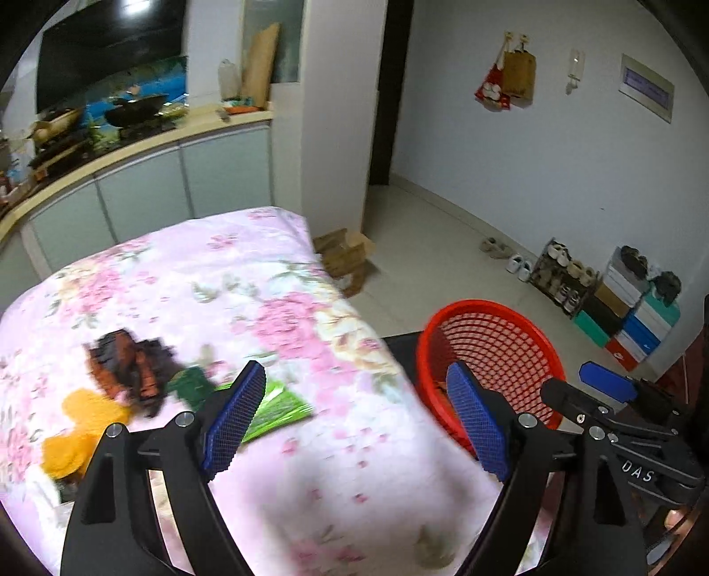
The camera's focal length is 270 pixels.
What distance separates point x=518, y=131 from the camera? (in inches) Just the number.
50.9
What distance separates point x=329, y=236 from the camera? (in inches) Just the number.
45.9
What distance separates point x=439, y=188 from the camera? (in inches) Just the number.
80.0
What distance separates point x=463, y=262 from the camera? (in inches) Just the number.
61.7
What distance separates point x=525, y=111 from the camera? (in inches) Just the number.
46.4
